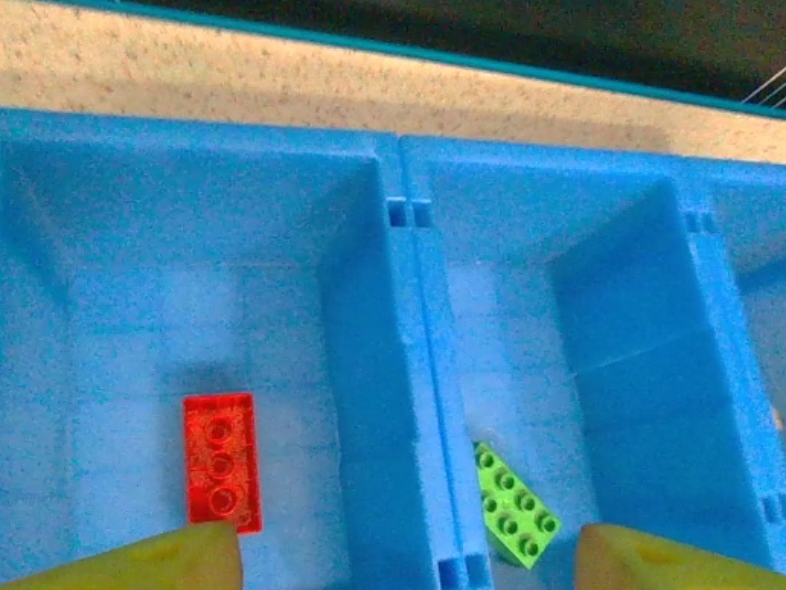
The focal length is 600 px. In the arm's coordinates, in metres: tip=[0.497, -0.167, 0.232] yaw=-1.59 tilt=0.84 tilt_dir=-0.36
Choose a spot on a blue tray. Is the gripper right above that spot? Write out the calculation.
Blue tray: pixel (169, 125)
Where the gripper would land: (255, 534)
Offset right in the picture ≈ -0.053 m
Offset up in the picture ≈ 0.142 m
Picture right, in the arm's axes = (cos(yaw), sin(yaw)) = (cos(-1.59), sin(-1.59)) = (-0.019, -1.000)
Picture up, in the arm's axes = (-sin(yaw), cos(yaw)) = (1.000, -0.019)
Move = offset right * picture right + offset up * picture up = -0.053 * (-0.019, -1.000) + 0.142 * (1.000, -0.019) = (0.143, 0.050) m
Target = tip + move = (0.497, -0.167) + (0.143, 0.050) = (0.640, -0.117) m
Distance to move = sqrt(0.143^2 + 0.050^2) = 0.151 m
Lined up (within 0.02 m)? 0.151 >= 0.02, so no
